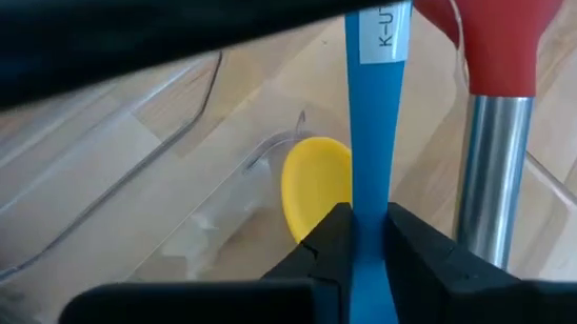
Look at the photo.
### Based on this photo, does the end effector appear right of the yellow spoon located at (314, 182)?
Yes.

### What's the vertical direction in the image for the gripper to retreat from the blue utensil located at (374, 124)?
Down.

### To get to the blue utensil located at (374, 124), what vertical direction in the photo does the yellow spoon located at (314, 182) need to move in?
Up.

### Benchmarked against the blue utensil located at (374, 124), is the yellow spoon located at (314, 182) farther or closer from the viewer's standpoint?
Farther.

